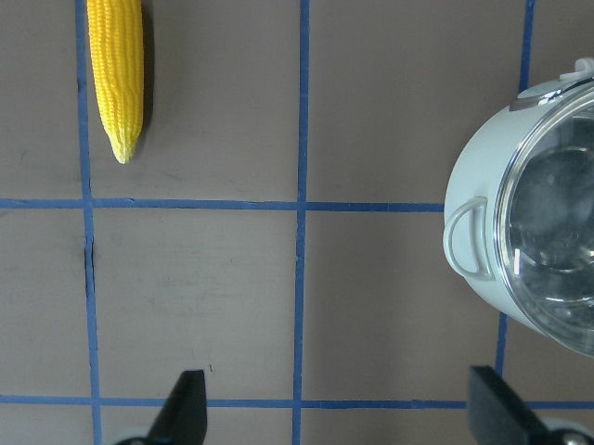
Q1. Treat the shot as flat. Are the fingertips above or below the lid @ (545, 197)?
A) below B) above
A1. A) below

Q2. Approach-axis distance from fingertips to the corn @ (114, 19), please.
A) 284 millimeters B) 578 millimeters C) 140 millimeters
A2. A) 284 millimeters

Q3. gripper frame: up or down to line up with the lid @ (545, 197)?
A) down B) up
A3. B) up

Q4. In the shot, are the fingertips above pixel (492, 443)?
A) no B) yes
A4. B) yes

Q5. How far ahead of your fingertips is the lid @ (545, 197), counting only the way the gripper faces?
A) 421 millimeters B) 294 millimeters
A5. B) 294 millimeters

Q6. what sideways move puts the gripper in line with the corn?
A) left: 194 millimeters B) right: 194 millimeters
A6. A) left: 194 millimeters

